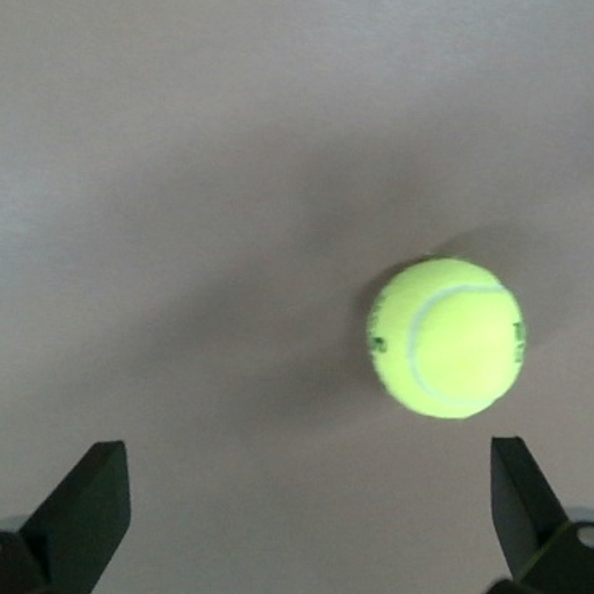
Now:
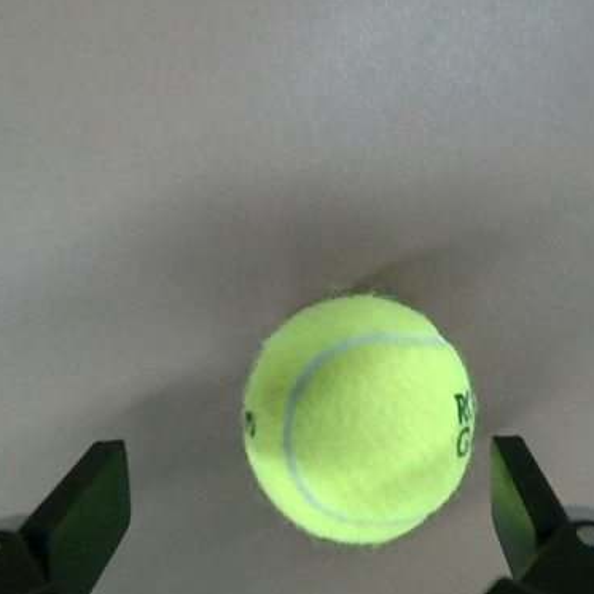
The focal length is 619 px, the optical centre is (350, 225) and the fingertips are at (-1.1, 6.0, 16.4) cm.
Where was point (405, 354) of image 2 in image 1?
[481, 298]
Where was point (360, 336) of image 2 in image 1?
[451, 287]
